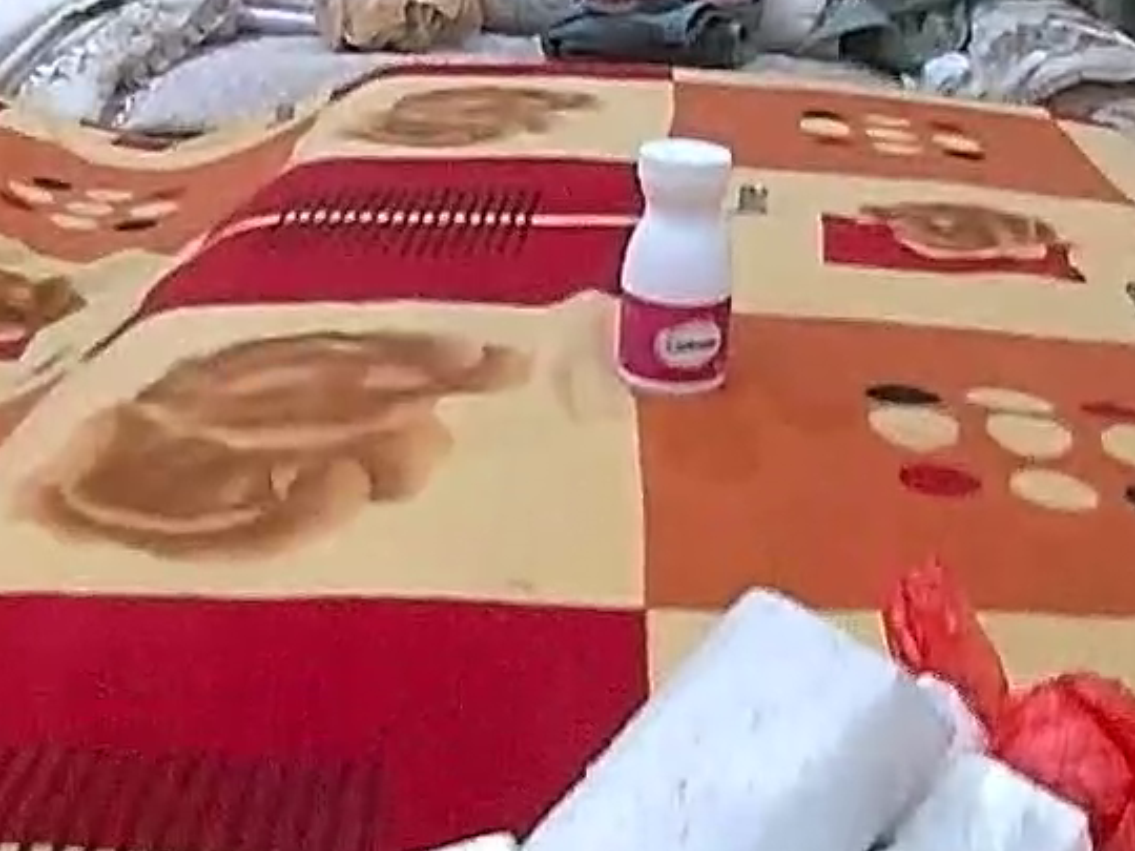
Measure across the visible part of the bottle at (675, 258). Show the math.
True size ≈ 11.1 cm
Edge pixels: (670, 394), (681, 138)
Apparent size = sqrt((681 - 670)^2 + (394 - 138)^2) = 256 px
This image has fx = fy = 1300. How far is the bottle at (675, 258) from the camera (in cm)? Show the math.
Distance from the camera = focal length * true size / apparent size = 1300 * 11.1 / 256 = 56.4 cm
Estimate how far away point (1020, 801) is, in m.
0.258
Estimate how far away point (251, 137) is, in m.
1.106
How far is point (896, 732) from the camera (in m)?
0.246
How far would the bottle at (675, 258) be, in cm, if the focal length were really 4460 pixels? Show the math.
Distance from the camera = focal length * true size / apparent size = 4460 * 11.1 / 256 = 193.4 cm
